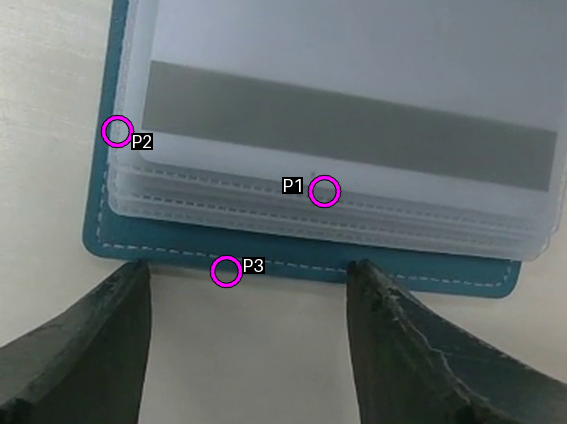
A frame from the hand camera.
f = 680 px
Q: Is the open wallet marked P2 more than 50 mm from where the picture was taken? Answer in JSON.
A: {"answer": true}
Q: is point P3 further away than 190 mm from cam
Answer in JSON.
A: {"answer": false}
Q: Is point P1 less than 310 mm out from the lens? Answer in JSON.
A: {"answer": true}
